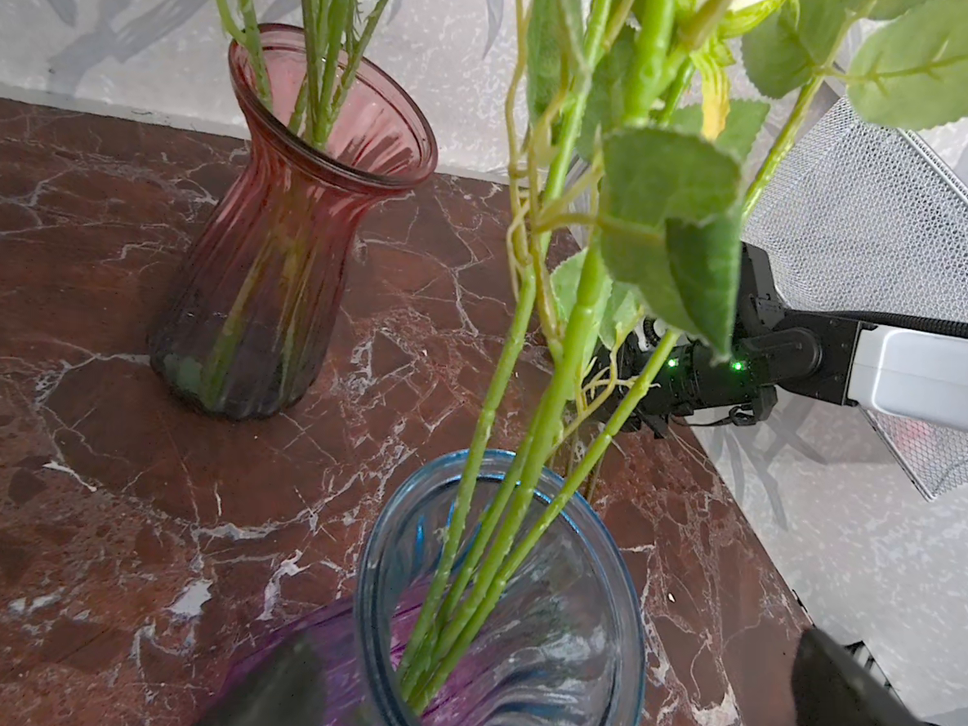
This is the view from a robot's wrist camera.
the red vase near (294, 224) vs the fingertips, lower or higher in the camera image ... higher
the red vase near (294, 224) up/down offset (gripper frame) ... 0.5 inches up
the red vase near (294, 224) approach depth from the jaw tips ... 8.6 inches
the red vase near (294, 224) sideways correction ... 5.3 inches to the left
